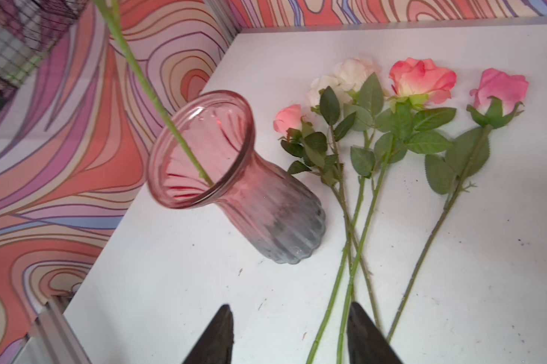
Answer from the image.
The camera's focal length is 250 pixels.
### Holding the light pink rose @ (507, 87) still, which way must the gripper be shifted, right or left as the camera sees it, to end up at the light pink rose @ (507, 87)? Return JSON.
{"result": "right"}

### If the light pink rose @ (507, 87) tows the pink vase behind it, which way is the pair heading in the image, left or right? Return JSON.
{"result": "right"}

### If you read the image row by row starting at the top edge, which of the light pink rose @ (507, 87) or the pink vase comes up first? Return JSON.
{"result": "the light pink rose"}

